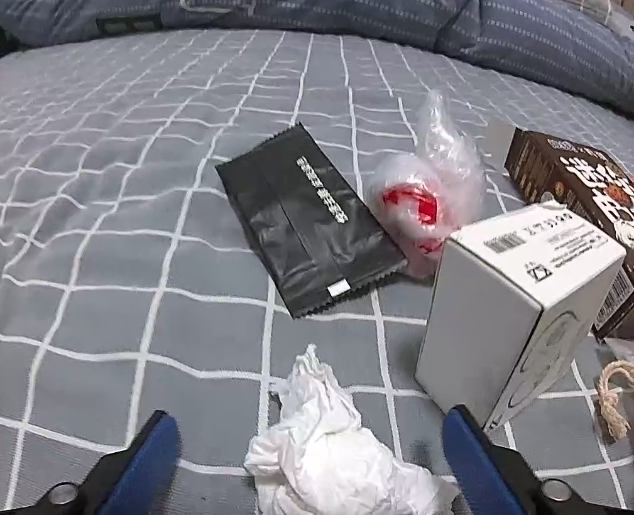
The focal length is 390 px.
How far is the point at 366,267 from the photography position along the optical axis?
178 millimetres

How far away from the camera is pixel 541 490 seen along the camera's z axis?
0.203 feet

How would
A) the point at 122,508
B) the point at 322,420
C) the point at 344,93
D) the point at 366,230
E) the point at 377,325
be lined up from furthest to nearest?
the point at 344,93 > the point at 366,230 > the point at 377,325 > the point at 322,420 > the point at 122,508

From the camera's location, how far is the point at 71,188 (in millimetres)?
212

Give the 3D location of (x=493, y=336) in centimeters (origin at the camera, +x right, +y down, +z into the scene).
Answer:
(5.2, 2.2, 10.4)

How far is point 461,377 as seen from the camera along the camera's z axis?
12.1 centimetres

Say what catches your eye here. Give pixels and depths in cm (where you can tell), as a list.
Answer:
- white box (513, 307): 9.5 cm
- crumpled white tissue (344, 489): 8.3 cm
- black wrapper (312, 225): 19.0 cm
- clear plastic bag (425, 194)
- grey checked bed (61, 257): 16.9 cm

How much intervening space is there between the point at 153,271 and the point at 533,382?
0.548 feet

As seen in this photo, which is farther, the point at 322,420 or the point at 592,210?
the point at 592,210

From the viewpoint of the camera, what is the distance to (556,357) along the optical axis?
123 millimetres

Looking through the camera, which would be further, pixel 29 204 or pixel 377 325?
pixel 29 204

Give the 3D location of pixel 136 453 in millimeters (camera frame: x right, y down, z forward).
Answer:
(-45, 47, 79)

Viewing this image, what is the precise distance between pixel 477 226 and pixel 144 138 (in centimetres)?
24.4

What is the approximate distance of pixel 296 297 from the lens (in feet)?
0.557

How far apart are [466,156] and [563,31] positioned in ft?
2.326

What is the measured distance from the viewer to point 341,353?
0.505 ft

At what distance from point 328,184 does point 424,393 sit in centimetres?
11.6

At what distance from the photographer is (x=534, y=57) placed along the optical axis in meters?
0.608
